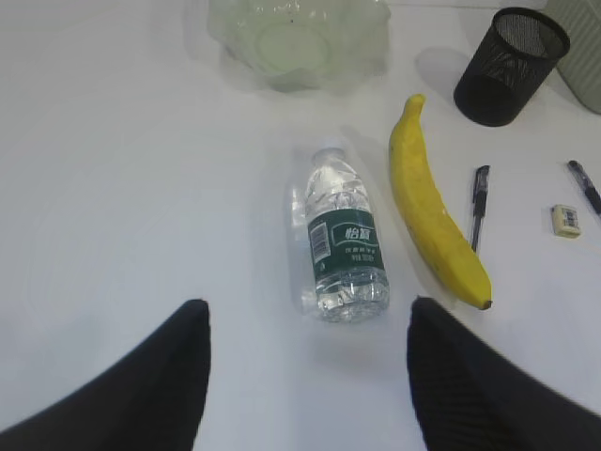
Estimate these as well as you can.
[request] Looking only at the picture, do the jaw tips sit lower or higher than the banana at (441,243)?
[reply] Lower
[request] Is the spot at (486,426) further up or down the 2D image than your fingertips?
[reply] Down
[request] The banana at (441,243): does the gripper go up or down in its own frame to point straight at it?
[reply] down
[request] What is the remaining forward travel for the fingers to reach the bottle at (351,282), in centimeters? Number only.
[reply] 21.2
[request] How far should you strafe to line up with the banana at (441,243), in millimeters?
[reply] 121 right
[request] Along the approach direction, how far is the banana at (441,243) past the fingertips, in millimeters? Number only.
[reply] 271
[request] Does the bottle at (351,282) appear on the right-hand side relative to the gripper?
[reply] Yes
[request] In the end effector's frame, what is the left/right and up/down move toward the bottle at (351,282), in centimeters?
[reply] 3.6 right, then 10.8 down
